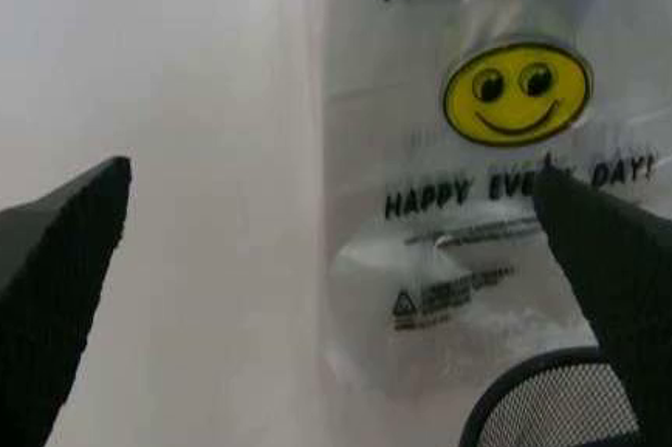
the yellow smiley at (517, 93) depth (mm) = 385
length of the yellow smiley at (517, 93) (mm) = 114
